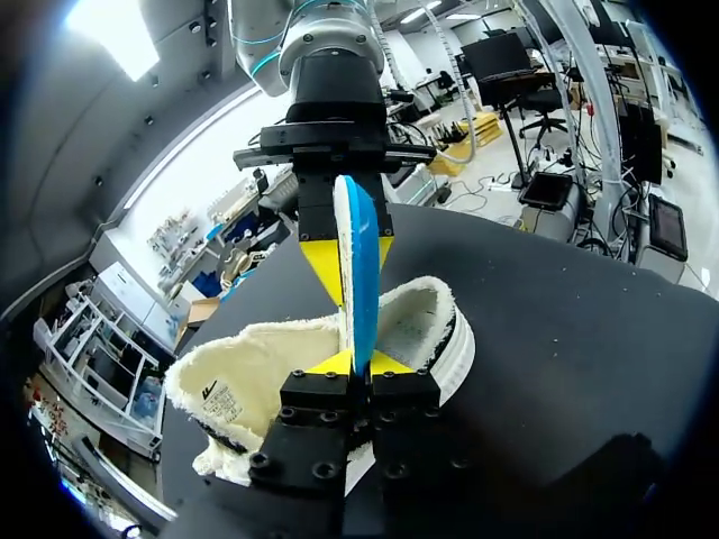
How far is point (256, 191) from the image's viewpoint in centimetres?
375.4

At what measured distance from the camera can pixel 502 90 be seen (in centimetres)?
94.1

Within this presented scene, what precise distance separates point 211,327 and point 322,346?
19.25 inches

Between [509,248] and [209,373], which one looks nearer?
[209,373]

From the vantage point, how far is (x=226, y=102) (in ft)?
10.029

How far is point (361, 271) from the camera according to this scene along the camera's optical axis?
0.077 m

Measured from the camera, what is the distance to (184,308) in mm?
2665

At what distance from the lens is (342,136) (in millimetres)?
132

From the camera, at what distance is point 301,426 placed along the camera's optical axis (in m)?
0.062

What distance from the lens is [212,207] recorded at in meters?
3.746

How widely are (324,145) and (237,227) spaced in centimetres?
426.2

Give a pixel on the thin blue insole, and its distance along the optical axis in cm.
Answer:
[360,241], 7.4 cm

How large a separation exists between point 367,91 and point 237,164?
0.324 ft

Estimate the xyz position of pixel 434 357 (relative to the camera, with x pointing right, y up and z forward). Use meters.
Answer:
(0.040, -0.052, 0.120)

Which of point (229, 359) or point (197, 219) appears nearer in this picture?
point (229, 359)

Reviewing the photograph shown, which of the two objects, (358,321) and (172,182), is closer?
(358,321)

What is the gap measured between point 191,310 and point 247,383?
1.432 m

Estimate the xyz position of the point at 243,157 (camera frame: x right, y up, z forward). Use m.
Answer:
(-0.078, 0.069, 0.131)

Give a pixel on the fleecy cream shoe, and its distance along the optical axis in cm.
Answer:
(252,377), 12.2 cm
